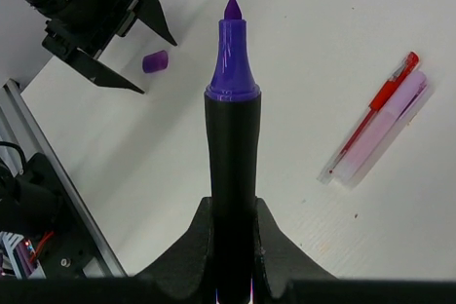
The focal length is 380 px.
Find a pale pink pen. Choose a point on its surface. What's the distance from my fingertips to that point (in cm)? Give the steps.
Where the fingertips would meet: at (235, 208), depth ≈ 14.9 cm
Pale pink pen: at (412, 88), depth ≈ 32.6 cm
Forward = object depth - fingertip depth = 32.6 - 14.9 = 17.7 cm
Right of the fingertips ≈ 15.0 cm
Down from the fingertips ≈ -7.8 cm
Straight-line distance = √(forward² + right² + down²) = √(17.7² + 15.0² + (-7.8)²) = 24.5 cm
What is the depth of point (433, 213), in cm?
29.9
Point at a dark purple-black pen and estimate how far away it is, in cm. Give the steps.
Position in the image: (233, 93)
Edge pixels: (209, 152), (256, 152)
Span in pixels = 256 - 209 = 47 px
Real span ≈ 1.4 cm
Depth = focal length · real span / span in pixels = 380 · 1.4 / 47 = 11.3 cm
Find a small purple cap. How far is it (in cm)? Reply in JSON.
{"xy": [155, 61], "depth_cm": 49.1}
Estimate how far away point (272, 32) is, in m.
0.438
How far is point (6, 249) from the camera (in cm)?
50.7
